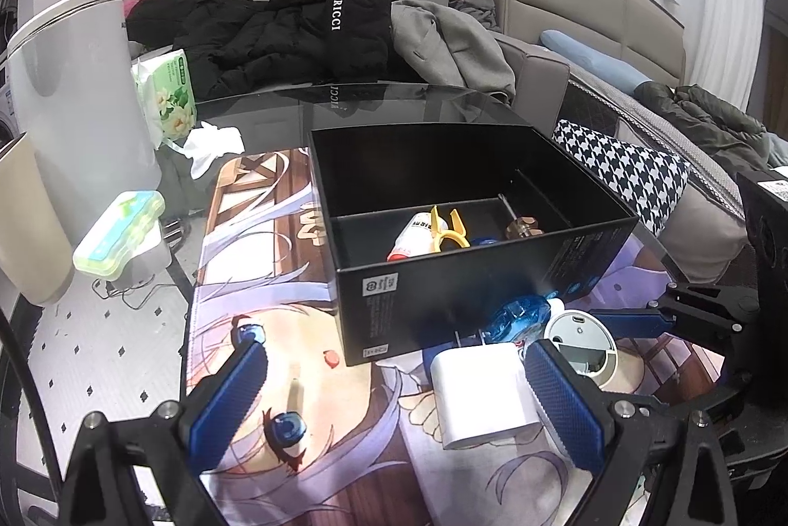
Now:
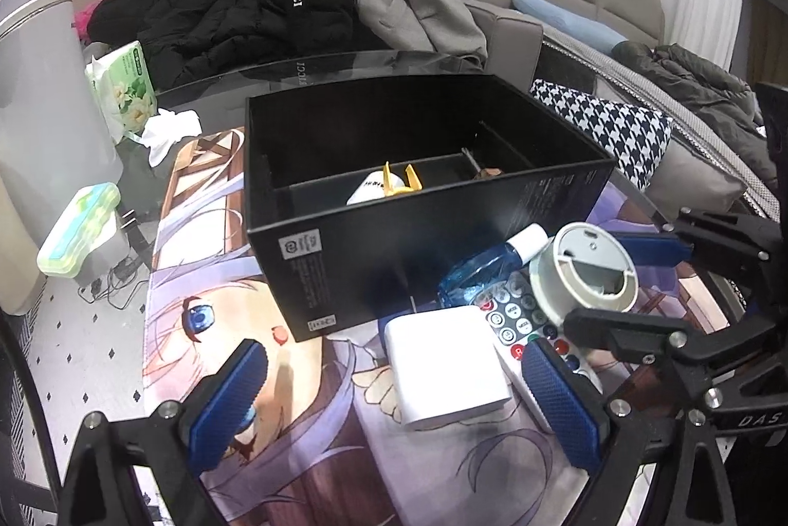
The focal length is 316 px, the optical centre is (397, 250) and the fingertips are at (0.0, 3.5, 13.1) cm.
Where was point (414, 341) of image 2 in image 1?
[459, 372]
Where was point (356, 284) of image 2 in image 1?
[411, 319]
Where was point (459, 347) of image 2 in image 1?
[497, 378]
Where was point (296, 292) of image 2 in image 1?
[362, 323]
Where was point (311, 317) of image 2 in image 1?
[367, 345]
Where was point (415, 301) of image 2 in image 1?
[459, 336]
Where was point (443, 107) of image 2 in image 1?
[485, 155]
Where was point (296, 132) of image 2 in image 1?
[351, 168]
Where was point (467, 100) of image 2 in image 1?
[506, 150]
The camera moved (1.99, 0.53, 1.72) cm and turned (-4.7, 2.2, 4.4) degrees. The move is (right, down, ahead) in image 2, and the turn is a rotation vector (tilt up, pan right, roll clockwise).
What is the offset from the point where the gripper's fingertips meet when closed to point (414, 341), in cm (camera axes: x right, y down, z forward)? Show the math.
In image 1: (459, 372)
Lens distortion: too large to triangulate
Estimated depth ≈ 11.7 cm
Right of the camera = (x − centre x) × depth ÷ focal length = (414 − 397) × 11.7 ÷ 316 = 0.6 cm
Down from the camera = (y − centre y) × depth ÷ focal length = (341 − 250) × 11.7 ÷ 316 = 3.4 cm
Offset = (right, down, depth) − fingertips = (0.6, 3.4, 11.7) − (0.0, 3.5, 13.1) = (0.6, -0.1, -1.4) cm
Between the fingers? yes
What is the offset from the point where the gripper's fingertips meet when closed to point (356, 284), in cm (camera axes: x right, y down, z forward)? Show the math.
In image 1: (411, 319)
Lens distortion: small
Without the rotation = (411, 319) rotated by (4.7, -2.2, -4.4) degrees = (403, 291)
Parallax in x = 403 − 356 = 47 px
Pixels from centre = 403 − 397 = 6 px
Depth = (focal length × move right − pixels from centre × move ahead) ÷ parallax = (316 × 1.99 − 6 × 1.72) ÷ 47 = (628.84 − 10.32) ÷ 47 = 618.52 ÷ 47 = 13.2 cm
Right of the camera = (x − centre x) × depth ÷ focal length = (356 − 397) × 13.2 ÷ 316 = -1.7 cm
Down from the camera = (y − centre y) × depth ÷ focal length = (284 − 250) × 13.2 ÷ 316 = 1.4 cm
Offset = (right, down, depth) − fingertips = (-1.7, 1.4, 13.2) − (0.0, 3.5, 13.1) = (-1.7, -2.1, 0.1) cm
Between the fingers? no
